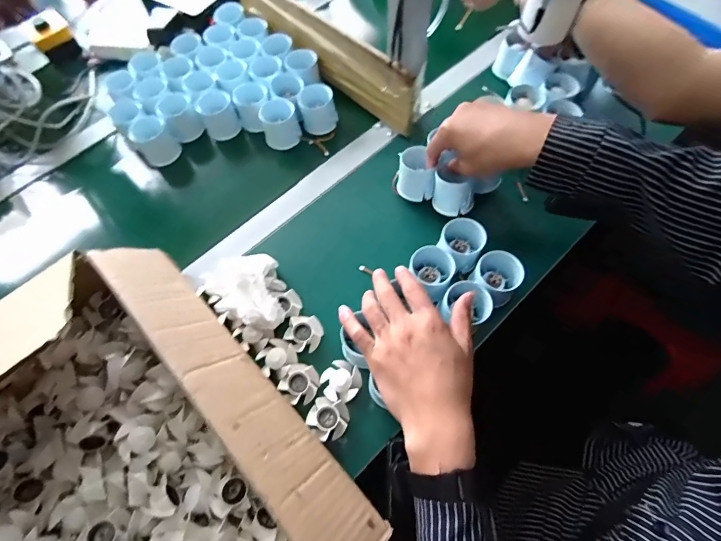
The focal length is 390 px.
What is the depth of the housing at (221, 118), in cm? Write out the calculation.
Edges: (206, 91), (230, 139)
Physical size ≈ 8.5 cm
Size in the image = √((230 − 206)² + (139 − 91)²) = 54 px
Depth = focal length × physical size ÷ size in the image = 390 × 8.5 ÷ 54 = 61.4 cm
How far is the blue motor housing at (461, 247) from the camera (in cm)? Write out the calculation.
Edges: (481, 224), (457, 271)
Physical size ≈ 6.6 cm
Size in the image = √((481 − 457)² + (271 − 224)²) = 53 px
Depth = focal length × physical size ÷ size in the image = 390 × 6.6 ÷ 53 = 48.6 cm
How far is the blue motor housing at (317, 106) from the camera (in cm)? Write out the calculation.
Edges: (311, 84), (323, 135)
Physical size ≈ 8.2 cm
Size in the image = √((323 − 311)² + (135 − 84)²) = 52 px
Depth = focal length × physical size ÷ size in the image = 390 × 8.2 ÷ 52 = 61.5 cm
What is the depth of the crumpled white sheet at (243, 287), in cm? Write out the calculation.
Edges: (204, 275), (282, 322)
Physical size ≈ 10.7 cm
Size in the image = √((282 − 204)² + (322 − 275)²) = 91 px
Depth = focal length × physical size ÷ size in the image = 390 × 10.7 ÷ 91 = 45.9 cm
